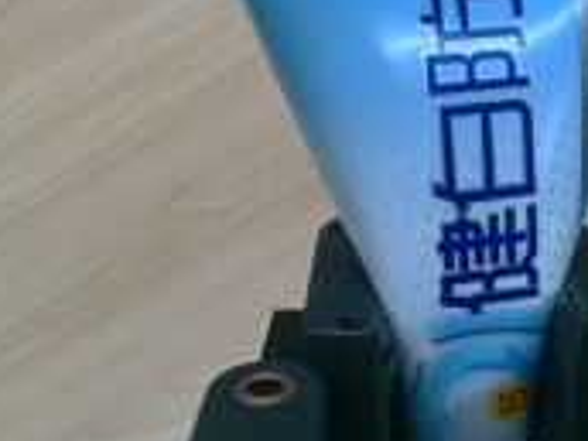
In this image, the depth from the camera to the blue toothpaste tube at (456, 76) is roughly 2.9 inches.
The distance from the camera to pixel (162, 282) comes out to 11.9 inches.
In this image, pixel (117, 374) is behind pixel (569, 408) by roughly 8.3 inches.
